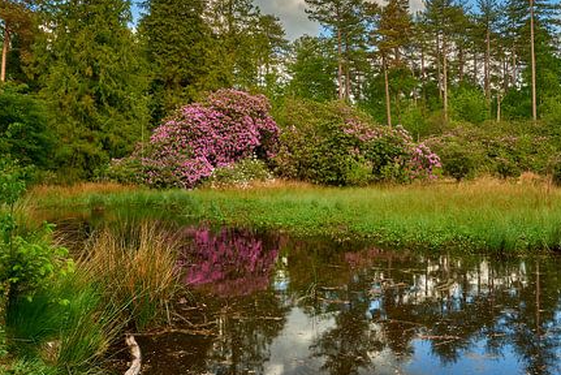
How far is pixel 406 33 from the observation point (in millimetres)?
38781

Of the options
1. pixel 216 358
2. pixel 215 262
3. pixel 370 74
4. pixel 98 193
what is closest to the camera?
pixel 216 358

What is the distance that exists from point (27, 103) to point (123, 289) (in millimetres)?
13292

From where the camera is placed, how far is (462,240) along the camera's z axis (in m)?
8.36

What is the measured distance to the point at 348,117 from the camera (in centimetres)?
1856

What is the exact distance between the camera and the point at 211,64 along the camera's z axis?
2571 cm

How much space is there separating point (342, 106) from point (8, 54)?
22.8 meters

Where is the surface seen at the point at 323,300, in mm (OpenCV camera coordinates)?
(507, 1287, 5754)

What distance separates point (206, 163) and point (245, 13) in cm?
1337

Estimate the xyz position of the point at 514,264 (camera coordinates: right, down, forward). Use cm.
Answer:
(339, 111, 700)

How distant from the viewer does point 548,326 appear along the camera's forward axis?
462 cm

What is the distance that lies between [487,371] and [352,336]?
1258 millimetres

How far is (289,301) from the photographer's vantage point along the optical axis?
5.75 meters

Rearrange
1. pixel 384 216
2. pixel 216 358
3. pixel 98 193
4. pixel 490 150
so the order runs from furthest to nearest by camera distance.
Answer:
pixel 490 150
pixel 98 193
pixel 384 216
pixel 216 358

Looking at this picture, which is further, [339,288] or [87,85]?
[87,85]

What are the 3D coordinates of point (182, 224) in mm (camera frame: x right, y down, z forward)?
(-2224, 827, 11562)

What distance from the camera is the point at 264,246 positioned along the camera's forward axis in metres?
9.15

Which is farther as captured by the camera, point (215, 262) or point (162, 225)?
point (162, 225)

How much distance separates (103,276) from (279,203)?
26.2 feet

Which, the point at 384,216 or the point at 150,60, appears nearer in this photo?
the point at 384,216

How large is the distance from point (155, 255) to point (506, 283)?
431cm

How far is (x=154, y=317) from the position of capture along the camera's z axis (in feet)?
16.8

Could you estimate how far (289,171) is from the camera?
62.1 feet
